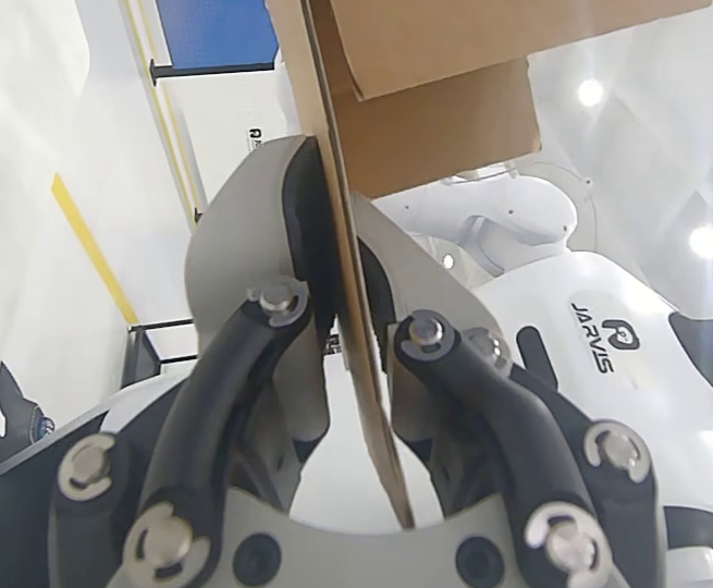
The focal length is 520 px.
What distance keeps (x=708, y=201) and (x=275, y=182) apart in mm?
5257

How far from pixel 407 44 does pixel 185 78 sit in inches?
144.21

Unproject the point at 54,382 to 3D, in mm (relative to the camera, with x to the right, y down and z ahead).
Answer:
(-1002, 292, 1813)

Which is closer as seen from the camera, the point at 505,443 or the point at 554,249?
the point at 505,443

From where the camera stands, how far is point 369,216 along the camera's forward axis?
0.390ft

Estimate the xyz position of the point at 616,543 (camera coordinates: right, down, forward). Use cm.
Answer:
(3.3, 3.1, 6.9)

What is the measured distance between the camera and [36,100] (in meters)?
0.481

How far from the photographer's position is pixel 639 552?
6.9 centimetres

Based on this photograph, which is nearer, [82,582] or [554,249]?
[82,582]

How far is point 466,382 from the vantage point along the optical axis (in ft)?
0.277

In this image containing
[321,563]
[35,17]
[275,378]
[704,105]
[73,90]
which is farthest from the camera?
[704,105]

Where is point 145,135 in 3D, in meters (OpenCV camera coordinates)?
(-1.311, -0.965, 3.122)

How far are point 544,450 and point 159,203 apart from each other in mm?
3545

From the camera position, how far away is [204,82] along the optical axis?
10.896ft

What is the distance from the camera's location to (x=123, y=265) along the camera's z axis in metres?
2.556

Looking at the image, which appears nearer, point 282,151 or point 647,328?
point 282,151

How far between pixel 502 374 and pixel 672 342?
488mm

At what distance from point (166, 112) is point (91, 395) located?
83.12 inches

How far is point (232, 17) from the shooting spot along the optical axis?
2.960 metres

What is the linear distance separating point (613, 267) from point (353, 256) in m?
0.540

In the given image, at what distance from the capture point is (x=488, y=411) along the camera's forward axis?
0.263ft

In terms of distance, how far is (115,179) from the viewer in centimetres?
252.4

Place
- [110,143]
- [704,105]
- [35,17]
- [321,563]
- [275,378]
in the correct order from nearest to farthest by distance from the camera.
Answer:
[321,563] → [275,378] → [35,17] → [110,143] → [704,105]
